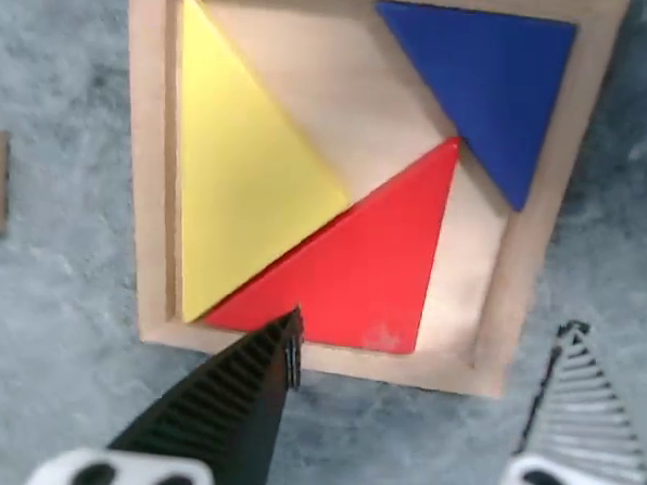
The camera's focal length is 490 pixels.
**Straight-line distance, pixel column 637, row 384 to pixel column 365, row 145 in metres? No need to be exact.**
approximately 0.12 m

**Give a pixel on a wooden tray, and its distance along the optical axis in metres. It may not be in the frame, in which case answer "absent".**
column 149, row 199, 0.15 m

